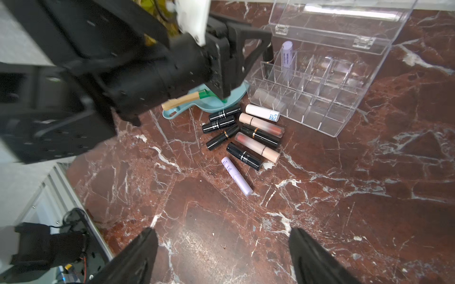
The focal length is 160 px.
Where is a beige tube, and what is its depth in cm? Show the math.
Pixel: (259, 148)
Edge pixels: (235, 135), (278, 158)
Apparent span = √((278 - 235)² + (158 - 135)²) = 49 px
True span ≈ 9.2 cm
Distance = focal length × true span / apparent span = 160 × 9.2 / 49 = 30.0 cm
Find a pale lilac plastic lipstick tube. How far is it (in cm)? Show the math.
Pixel: (233, 170)
Edge pixels: (223, 158), (249, 194)
Apparent span = √((249 - 223)² + (194 - 158)²) = 44 px
True span ≈ 8.1 cm
Distance = focal length × true span / apparent span = 160 × 8.1 / 44 = 29.5 cm
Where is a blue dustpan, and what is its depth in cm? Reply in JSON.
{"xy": [211, 104], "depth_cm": 38.9}
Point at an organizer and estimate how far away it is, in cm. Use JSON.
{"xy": [342, 34], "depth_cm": 23.0}
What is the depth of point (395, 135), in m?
0.249
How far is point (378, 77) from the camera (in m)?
0.283
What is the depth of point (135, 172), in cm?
41.4
